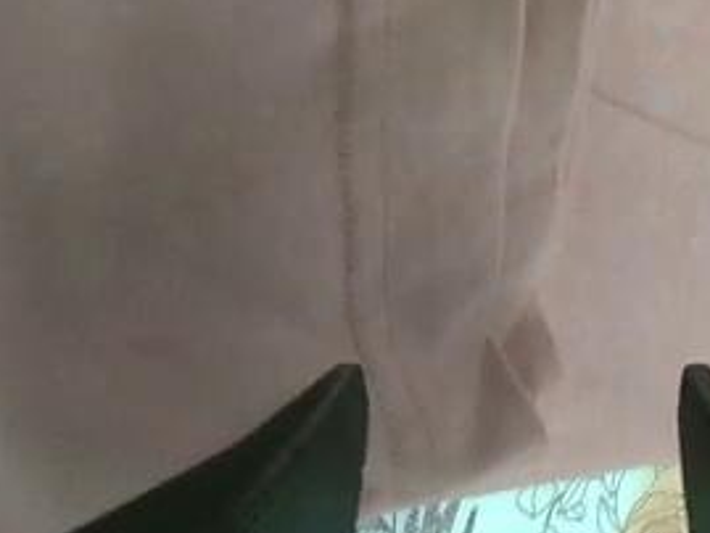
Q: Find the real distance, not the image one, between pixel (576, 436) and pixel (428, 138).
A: 81 mm.
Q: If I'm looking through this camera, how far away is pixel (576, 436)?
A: 212 mm.
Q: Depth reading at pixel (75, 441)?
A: 156 mm.
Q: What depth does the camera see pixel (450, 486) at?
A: 194 mm.
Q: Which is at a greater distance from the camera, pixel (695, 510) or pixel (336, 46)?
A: Pixel (336, 46).
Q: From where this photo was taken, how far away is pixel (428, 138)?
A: 163 mm.
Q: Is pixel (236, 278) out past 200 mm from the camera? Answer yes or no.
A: No.
